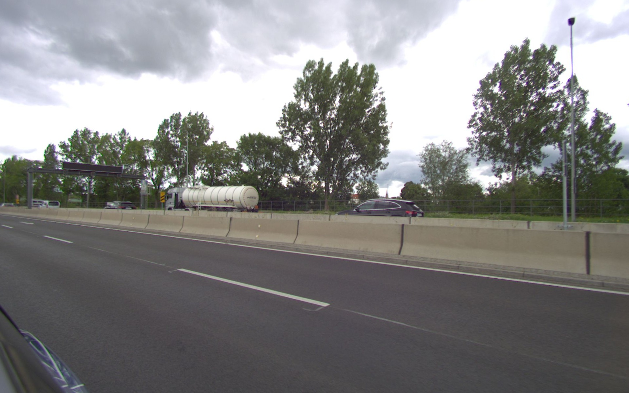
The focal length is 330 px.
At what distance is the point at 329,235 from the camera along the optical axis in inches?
373

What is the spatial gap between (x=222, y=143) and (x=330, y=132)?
20.9 metres

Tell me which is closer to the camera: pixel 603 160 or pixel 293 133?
pixel 603 160

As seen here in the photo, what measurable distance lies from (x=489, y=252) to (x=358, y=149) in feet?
98.0

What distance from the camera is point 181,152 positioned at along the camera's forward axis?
55.1 metres

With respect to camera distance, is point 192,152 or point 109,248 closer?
point 109,248

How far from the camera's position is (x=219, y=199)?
105 feet

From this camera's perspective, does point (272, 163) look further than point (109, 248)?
Yes

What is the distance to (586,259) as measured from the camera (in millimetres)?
5780

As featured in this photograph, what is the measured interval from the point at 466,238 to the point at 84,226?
21.3 m

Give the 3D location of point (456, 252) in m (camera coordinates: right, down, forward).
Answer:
(3.22, 1.22, 7.16)

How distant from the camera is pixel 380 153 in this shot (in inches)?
1546

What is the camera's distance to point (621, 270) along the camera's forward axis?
17.9ft

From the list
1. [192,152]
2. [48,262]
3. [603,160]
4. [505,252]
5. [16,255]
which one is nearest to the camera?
[505,252]

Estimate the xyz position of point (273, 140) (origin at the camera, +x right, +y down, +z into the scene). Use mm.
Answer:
(-5241, -7782, 47772)

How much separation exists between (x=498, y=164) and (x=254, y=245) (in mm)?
27133

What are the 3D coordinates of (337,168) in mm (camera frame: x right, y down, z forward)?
(3249, -3062, 37645)

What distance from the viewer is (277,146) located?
49.1m

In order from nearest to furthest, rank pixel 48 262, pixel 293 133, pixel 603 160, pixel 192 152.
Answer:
1. pixel 48 262
2. pixel 603 160
3. pixel 293 133
4. pixel 192 152

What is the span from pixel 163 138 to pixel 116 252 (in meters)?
53.2

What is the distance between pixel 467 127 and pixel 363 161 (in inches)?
424

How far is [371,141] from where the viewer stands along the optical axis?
35.7m

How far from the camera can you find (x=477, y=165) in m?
29.8
